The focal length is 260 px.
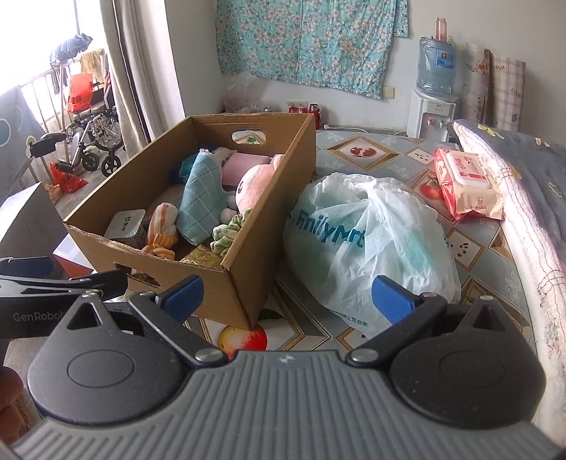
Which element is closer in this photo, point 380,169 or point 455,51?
point 380,169

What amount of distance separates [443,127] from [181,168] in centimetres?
163.8

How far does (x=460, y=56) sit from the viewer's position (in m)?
1.216

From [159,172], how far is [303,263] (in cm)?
35.3

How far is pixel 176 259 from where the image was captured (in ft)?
1.173

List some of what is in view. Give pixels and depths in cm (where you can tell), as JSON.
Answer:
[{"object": "cardboard box", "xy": [248, 283], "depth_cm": 25.4}, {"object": "green floral scrunchie", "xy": [226, 235]}, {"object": "orange striped cloth", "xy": [161, 226], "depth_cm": 35.7}, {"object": "white plastic bag", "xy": [371, 241], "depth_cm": 25.6}, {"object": "pink plush toy", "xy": [253, 186], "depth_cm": 37.6}, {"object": "blue checked cloth", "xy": [200, 205], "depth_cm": 39.5}]

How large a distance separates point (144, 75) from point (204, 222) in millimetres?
1473

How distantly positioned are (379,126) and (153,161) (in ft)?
5.777

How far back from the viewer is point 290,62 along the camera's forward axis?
1.647 metres

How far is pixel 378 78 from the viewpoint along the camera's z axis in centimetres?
157.4

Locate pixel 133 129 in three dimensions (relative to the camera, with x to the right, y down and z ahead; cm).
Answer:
(-102.1, -57.4, 148.5)

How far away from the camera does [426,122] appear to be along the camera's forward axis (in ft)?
4.847

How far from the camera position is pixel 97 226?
340 millimetres

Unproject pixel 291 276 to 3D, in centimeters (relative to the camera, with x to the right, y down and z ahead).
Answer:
(0.6, 8.0, 34.5)

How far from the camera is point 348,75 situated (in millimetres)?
1629

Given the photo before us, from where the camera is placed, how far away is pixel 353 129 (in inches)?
72.19

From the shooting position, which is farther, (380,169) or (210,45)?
(210,45)

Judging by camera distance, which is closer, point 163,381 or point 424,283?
point 163,381
